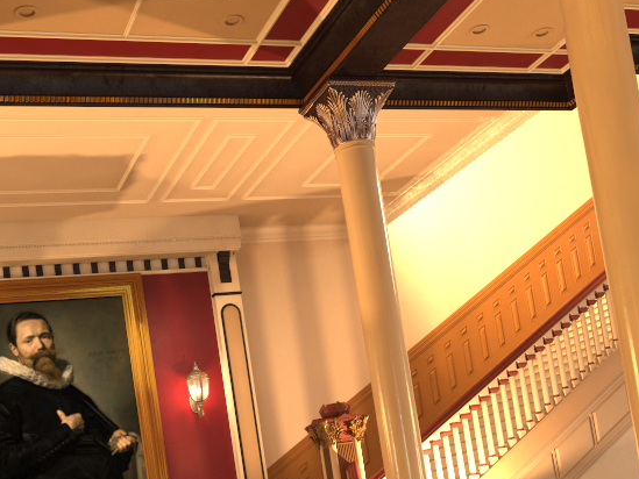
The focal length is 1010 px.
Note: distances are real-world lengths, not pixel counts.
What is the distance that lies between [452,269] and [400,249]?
876 mm

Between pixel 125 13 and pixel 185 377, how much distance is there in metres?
5.72

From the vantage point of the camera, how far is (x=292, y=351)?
1390 cm

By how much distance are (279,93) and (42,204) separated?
384cm

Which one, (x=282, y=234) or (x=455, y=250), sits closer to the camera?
(x=282, y=234)

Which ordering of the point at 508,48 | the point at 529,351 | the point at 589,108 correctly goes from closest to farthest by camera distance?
the point at 589,108 < the point at 508,48 < the point at 529,351

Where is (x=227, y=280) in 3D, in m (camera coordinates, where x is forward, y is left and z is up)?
(13.48, 1.21, -0.55)

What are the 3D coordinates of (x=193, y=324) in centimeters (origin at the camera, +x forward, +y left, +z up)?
(1323, 163, -111)

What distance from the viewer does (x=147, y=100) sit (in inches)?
353

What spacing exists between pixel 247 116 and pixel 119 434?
436cm

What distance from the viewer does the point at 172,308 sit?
1319 cm

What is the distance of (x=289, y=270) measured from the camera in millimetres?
14268

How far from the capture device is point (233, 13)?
27.5 ft

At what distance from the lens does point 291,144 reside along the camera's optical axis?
451 inches

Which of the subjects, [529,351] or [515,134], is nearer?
[529,351]

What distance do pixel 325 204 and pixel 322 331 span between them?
5.85ft

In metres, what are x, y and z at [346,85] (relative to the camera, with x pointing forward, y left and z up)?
(9.06, -0.20, 1.28)

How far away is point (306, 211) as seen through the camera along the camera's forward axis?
45.6 feet

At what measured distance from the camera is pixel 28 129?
9998 millimetres

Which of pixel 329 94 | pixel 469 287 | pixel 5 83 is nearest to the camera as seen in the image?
pixel 5 83

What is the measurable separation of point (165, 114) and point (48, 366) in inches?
153

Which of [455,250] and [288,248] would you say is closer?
[288,248]

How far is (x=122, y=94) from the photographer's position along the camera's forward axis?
8.86 meters
